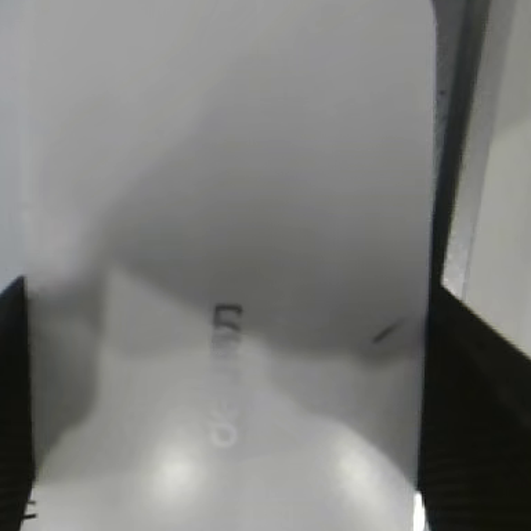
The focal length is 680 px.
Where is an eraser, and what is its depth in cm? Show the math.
Location: (227, 145)
Edge pixels: (27, 229), (429, 231)
Size in pixels = √((429 − 27)² + (231 − 229)²) = 402 px
Actual size ≈ 5.8 cm
Distance from the camera = focal length × actual size / size in pixels = 680 × 5.8 / 402 = 9.8 cm
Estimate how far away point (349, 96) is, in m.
0.094
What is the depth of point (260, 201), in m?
0.096
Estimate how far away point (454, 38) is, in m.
0.121
